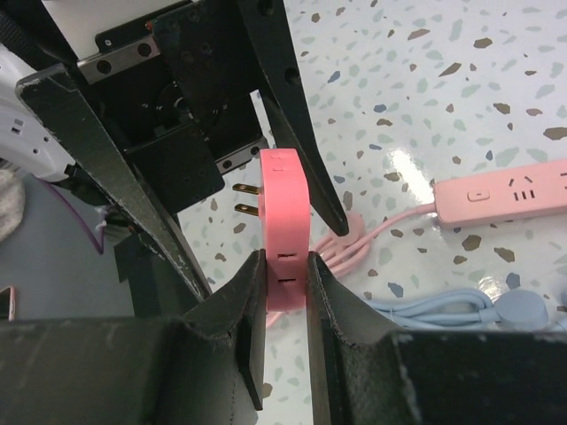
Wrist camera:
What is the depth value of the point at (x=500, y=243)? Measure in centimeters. 33.6
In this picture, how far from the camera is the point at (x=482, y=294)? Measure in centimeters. 31.8
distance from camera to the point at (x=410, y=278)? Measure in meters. 0.363
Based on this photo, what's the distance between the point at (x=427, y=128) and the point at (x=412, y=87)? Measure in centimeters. 6.3
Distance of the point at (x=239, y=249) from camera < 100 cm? Yes.
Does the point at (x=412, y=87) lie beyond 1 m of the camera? No.
